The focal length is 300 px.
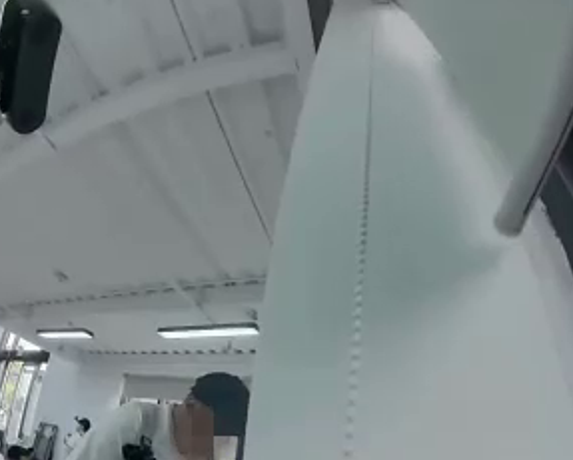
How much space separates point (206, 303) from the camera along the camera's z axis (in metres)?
2.989

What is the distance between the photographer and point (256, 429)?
0.492 ft

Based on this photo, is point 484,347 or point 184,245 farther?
point 184,245

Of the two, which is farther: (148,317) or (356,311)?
(148,317)

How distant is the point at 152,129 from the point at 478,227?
6.595 feet

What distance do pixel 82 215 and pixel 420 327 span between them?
2.930 m

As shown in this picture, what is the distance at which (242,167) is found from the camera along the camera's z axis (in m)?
2.006

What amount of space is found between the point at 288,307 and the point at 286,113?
5.470ft

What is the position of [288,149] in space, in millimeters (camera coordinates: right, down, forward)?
(7, -482, 1875)

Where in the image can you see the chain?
(348,431)

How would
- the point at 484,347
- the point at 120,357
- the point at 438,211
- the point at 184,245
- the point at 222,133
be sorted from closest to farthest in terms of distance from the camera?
the point at 484,347
the point at 438,211
the point at 222,133
the point at 184,245
the point at 120,357

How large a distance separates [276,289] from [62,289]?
4303 millimetres

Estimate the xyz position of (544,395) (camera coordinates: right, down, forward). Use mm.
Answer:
(152, 87, 118)

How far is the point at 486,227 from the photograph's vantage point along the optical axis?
211 millimetres

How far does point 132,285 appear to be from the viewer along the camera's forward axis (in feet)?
10.438

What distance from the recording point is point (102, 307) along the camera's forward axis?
11.131 ft

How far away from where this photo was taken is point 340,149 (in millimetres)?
314

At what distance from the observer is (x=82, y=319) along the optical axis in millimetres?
3552
